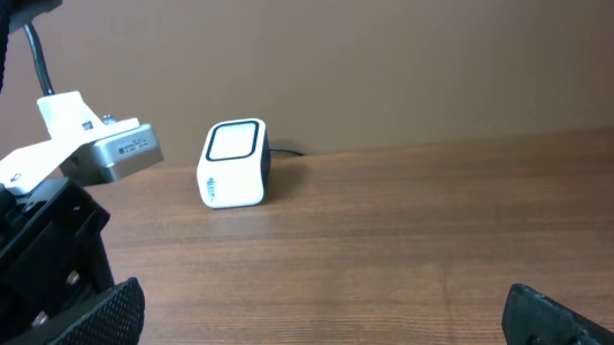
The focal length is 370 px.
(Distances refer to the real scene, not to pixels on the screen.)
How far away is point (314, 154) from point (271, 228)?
21.6 cm

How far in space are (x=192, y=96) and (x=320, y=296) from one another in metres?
0.419

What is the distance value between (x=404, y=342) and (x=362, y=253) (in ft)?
0.378

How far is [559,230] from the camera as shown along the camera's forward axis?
1.227 feet

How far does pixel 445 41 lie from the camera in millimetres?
536

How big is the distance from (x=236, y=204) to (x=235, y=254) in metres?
0.105

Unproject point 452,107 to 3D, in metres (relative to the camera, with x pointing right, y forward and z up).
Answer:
(0.232, 0.580, 0.103)

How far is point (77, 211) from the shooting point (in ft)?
0.536

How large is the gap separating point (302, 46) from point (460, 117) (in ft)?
0.900

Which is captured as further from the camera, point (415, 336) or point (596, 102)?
point (596, 102)

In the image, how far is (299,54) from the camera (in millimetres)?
572

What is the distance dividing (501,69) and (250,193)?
0.415 m

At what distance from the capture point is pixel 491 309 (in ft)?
0.998

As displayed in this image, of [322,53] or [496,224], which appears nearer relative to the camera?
[496,224]

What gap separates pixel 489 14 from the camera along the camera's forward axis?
0.511 metres

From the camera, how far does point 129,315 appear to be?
9.1 centimetres

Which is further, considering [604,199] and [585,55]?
[585,55]

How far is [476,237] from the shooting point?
386 millimetres

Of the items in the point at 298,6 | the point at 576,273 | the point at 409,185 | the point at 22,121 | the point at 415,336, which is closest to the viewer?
the point at 415,336

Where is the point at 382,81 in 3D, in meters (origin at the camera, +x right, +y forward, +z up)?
(0.118, 0.575, 0.143)

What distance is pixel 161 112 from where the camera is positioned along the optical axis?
0.648 m

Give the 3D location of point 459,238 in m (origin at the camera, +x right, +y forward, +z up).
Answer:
(0.162, 0.391, -0.070)

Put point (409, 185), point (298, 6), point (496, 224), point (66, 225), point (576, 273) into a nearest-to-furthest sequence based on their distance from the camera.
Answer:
point (66, 225)
point (576, 273)
point (496, 224)
point (409, 185)
point (298, 6)
